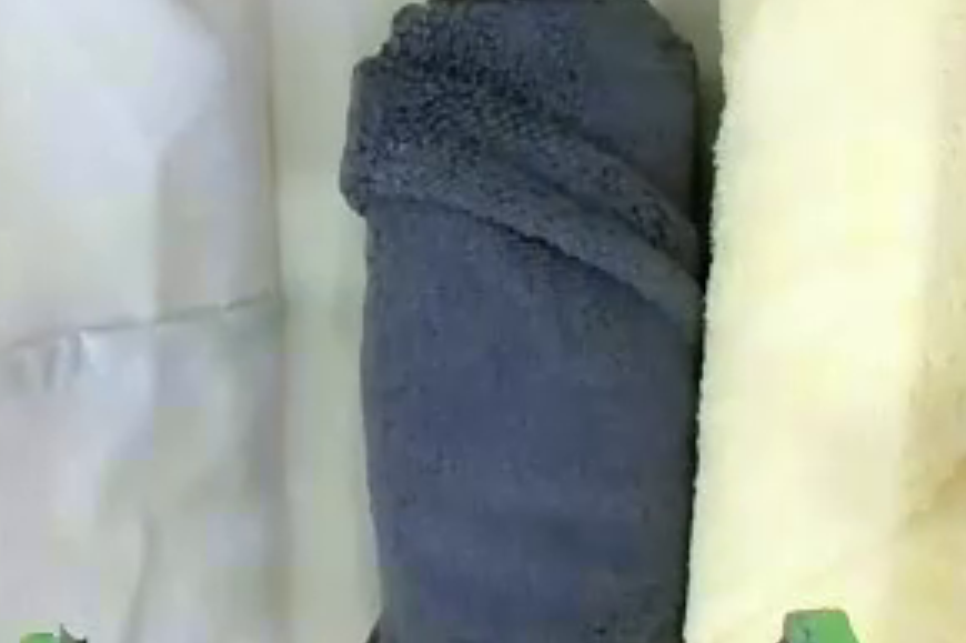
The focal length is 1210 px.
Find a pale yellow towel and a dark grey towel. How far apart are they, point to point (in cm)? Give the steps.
Pale yellow towel: at (901, 331), depth ≈ 20.3 cm
Dark grey towel: at (517, 401), depth ≈ 24.4 cm
Gap in the image plane ≈ 6.7 cm
Depth gap = 24.4 − 20.3 = 4.1 cm
Total distance = √(gap in the image plane² + depth gap²) = √(6.7² + 4.1²) = 7.9 cm
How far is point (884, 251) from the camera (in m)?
0.202
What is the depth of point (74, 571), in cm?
27.5
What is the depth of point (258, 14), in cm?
30.9
